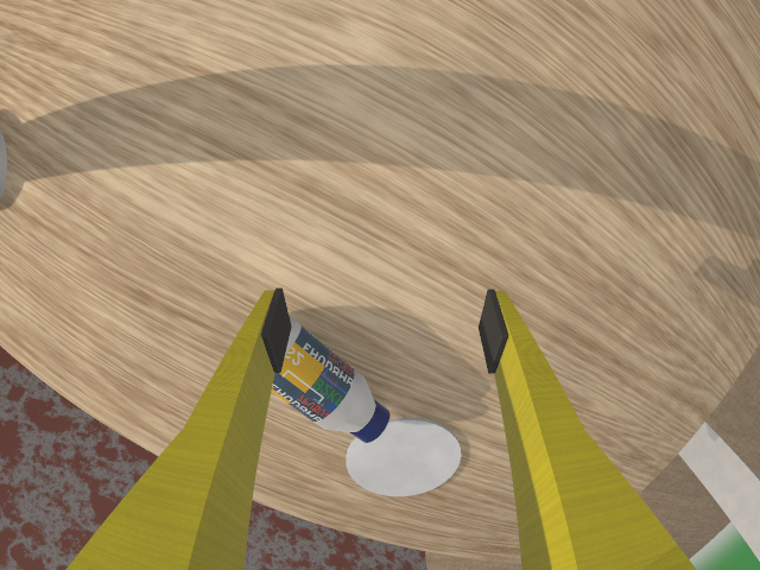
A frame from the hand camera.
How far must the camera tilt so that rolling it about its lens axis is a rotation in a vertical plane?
70°
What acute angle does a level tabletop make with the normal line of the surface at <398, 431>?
90°
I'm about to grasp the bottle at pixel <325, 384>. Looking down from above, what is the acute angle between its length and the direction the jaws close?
45°
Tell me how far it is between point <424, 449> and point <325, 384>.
13cm
